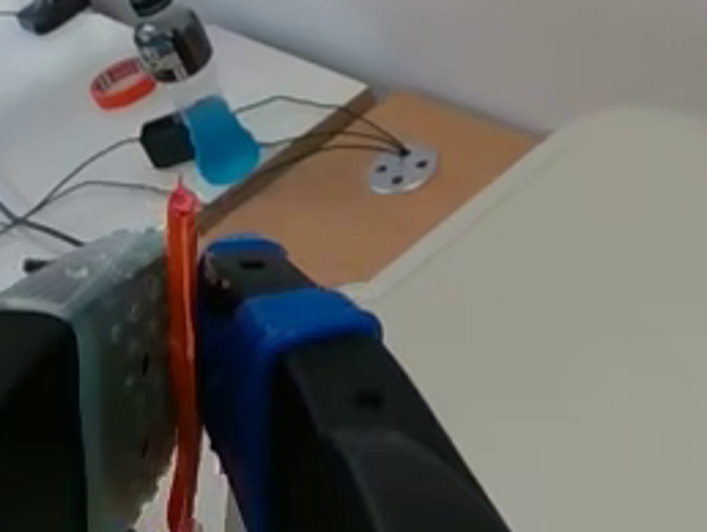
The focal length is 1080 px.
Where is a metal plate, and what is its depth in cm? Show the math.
Pixel: (395, 174)
Edge pixels: (368, 182), (438, 157)
Apparent span = sqrt((438 - 368)**2 + (182 - 157)**2) = 74 px
Actual span ~ 7.4 cm
Depth = focal length * actual span / apparent span = 1080 * 7.4 / 74 = 108.0 cm
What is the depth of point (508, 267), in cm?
60.0
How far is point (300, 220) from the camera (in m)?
1.080
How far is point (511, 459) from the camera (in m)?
0.504
